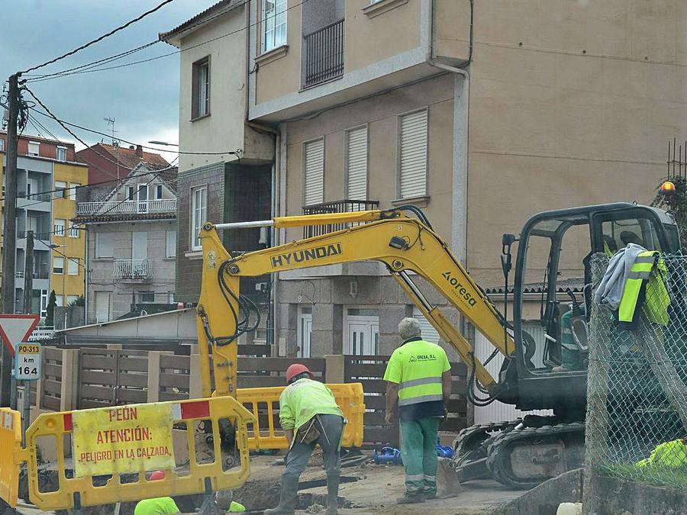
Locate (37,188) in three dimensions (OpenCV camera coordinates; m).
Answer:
(-23.07, -5.23, 77.89)

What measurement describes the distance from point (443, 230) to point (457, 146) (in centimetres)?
152

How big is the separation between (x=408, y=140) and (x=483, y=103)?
2.16 m

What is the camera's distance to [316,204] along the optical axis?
2217cm

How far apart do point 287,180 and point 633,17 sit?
28.2 ft

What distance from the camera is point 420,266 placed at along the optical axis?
11958 millimetres

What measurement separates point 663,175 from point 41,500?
1316cm

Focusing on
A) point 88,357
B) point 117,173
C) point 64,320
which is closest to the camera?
point 88,357

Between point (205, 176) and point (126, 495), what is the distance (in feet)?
56.4

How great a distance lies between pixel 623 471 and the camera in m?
7.47

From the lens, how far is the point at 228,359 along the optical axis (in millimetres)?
11375

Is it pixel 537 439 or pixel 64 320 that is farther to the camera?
pixel 64 320

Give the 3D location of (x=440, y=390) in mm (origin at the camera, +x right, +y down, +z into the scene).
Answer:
(1014, 1384, 10843)

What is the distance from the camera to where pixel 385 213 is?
1212 centimetres

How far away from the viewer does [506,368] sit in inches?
461

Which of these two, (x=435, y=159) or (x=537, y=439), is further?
(x=435, y=159)

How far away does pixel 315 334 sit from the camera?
73.8 ft

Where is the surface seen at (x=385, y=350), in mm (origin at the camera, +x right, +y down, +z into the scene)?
(810, 1814, 20247)

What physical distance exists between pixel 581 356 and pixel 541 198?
764 cm

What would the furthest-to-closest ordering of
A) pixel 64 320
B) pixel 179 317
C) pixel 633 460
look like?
pixel 64 320 → pixel 179 317 → pixel 633 460

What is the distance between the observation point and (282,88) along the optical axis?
22906 mm

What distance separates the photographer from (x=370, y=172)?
20.8m

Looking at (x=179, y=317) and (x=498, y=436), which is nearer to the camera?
(x=498, y=436)
